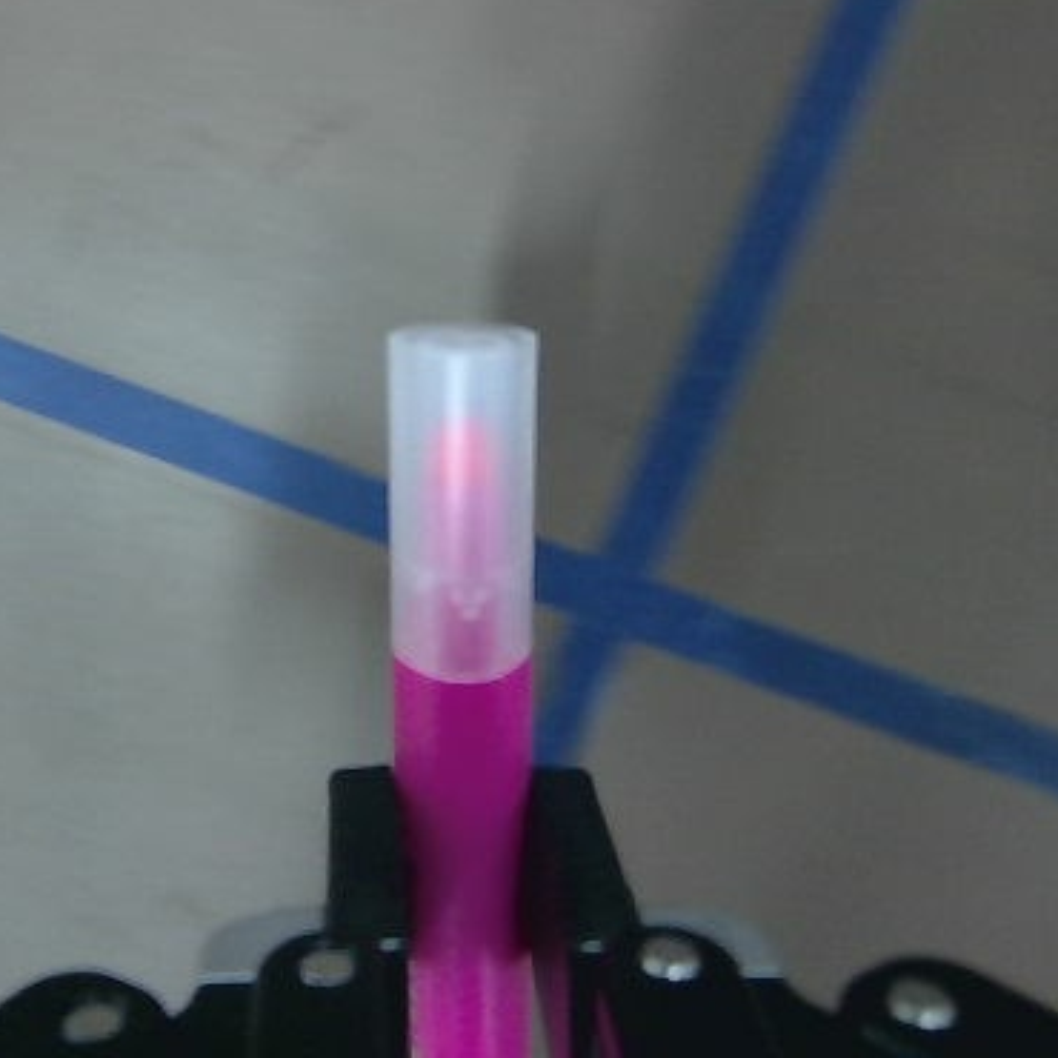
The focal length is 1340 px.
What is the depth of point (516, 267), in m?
0.205
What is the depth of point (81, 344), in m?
0.211
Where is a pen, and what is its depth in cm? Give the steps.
Position in the image: (458, 378)
Edges: (396, 691), (530, 691)
Size in the image = 530 − 396 = 134 px
Physical size ≈ 1.5 cm
Distance = focal length × physical size / size in the image = 1340 × 1.5 / 134 = 15.0 cm
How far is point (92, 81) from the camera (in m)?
0.202
